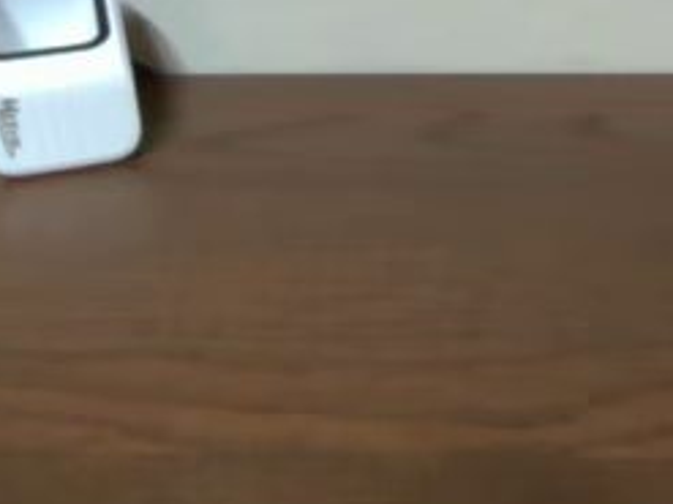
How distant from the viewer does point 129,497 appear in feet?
1.023

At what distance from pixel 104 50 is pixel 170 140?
2.72 inches

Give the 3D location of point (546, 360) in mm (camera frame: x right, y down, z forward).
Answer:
(85, 44, 354)

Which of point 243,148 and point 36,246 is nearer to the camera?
point 36,246

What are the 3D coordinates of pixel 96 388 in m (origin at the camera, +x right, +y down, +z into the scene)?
(-0.093, 0.053, 0.359)

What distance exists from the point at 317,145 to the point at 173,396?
0.213 metres

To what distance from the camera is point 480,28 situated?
576 mm

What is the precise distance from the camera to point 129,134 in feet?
1.642

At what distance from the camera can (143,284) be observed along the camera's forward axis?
41.5 centimetres

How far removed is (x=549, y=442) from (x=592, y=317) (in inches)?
2.98

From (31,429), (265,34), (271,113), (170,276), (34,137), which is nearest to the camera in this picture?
(31,429)

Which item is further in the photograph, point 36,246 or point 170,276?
point 36,246

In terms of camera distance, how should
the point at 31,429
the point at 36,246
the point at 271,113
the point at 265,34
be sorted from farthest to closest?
the point at 265,34, the point at 271,113, the point at 36,246, the point at 31,429

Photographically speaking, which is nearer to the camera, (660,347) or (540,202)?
(660,347)

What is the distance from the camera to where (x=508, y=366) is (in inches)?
13.89

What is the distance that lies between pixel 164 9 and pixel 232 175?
16.6 centimetres

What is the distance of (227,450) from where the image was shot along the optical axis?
1.070 ft

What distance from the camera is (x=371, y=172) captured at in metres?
0.488

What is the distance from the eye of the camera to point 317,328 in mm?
380

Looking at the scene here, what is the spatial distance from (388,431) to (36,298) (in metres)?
0.180

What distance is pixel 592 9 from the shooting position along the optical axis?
1.836 feet

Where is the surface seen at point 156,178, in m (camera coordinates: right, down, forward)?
(-0.098, -0.041, 0.496)

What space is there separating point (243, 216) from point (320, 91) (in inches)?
6.23
